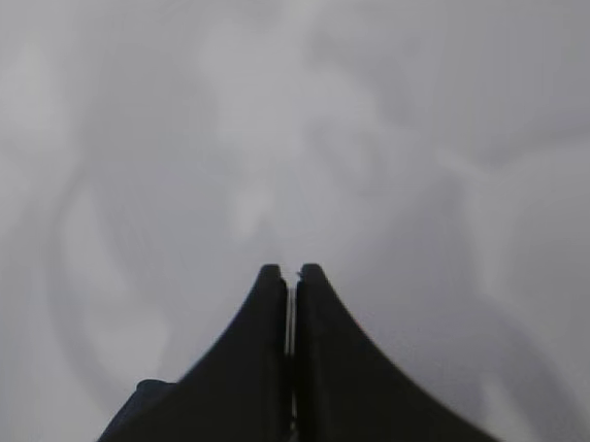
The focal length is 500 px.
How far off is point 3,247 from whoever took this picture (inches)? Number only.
11.9

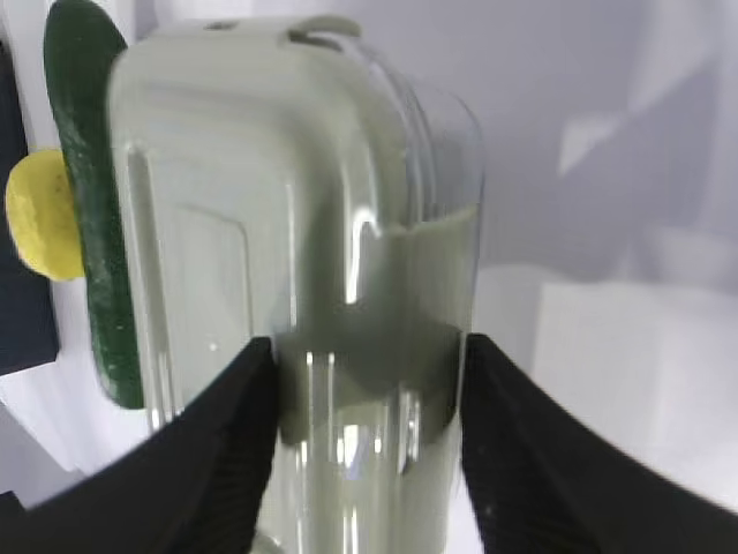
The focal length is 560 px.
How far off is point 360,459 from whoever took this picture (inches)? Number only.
4.3

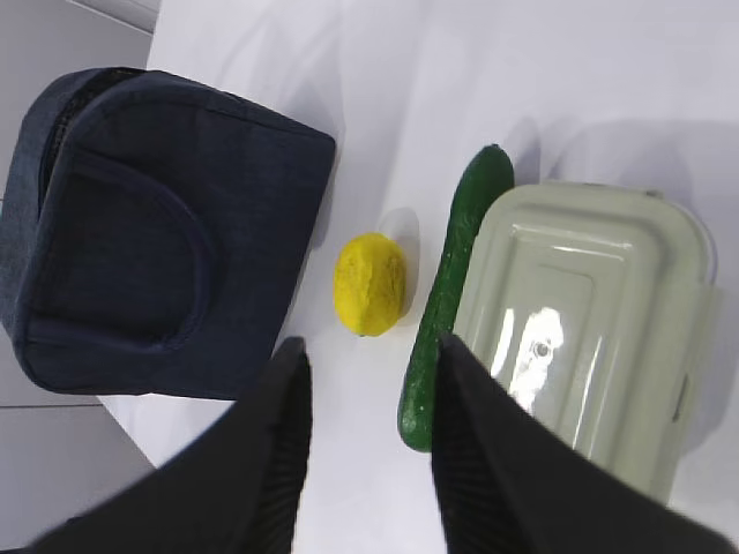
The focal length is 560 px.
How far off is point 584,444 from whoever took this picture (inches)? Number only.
8.6

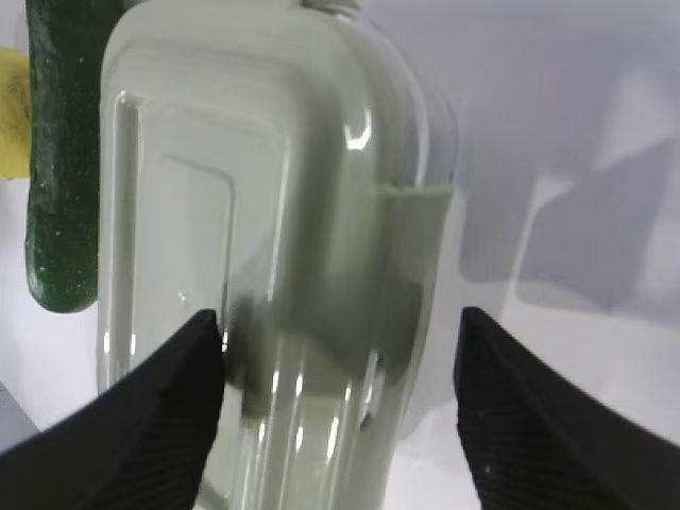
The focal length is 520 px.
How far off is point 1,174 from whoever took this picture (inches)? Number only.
10.9

